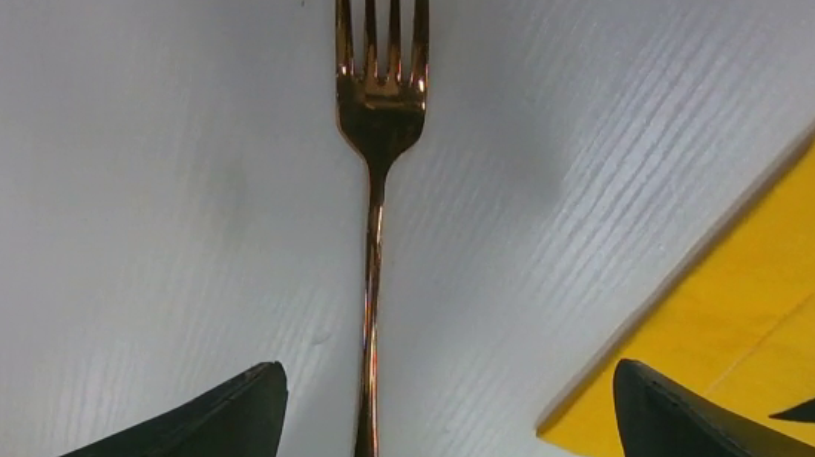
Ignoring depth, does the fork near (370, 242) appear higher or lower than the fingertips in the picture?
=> Higher
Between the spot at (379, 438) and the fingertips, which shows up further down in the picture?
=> The spot at (379, 438)
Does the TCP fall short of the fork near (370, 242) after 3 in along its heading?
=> No
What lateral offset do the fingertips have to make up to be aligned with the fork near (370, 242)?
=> 0.9 in to the left
